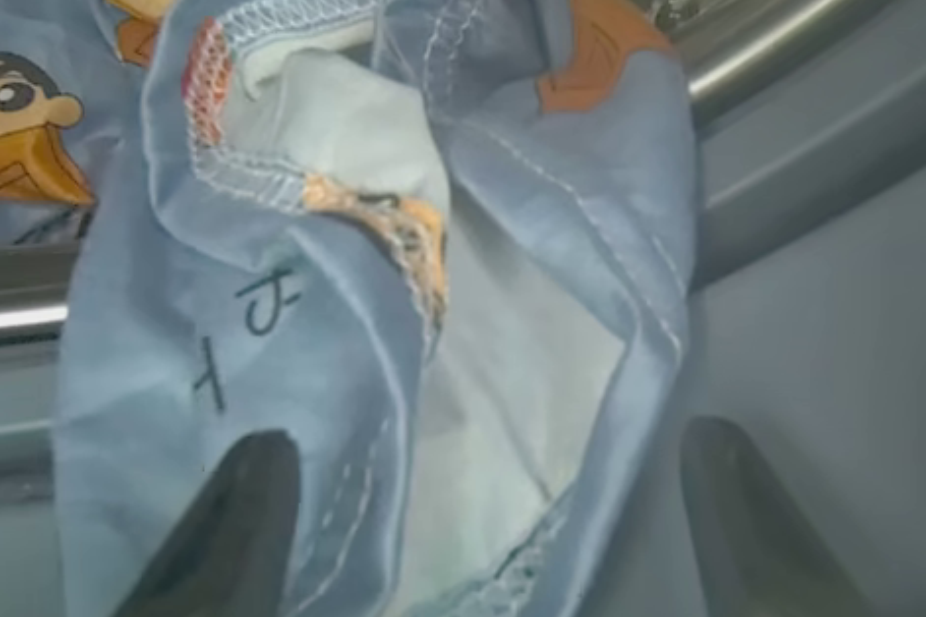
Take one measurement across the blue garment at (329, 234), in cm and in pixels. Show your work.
Real size ≈ 10.0 cm
Edges: (55, 400), (659, 35)
Apparent size = √((659 − 55)² + (400 − 35)²) = 706 px
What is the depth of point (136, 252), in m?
0.13
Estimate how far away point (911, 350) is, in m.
0.10
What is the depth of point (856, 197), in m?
0.12
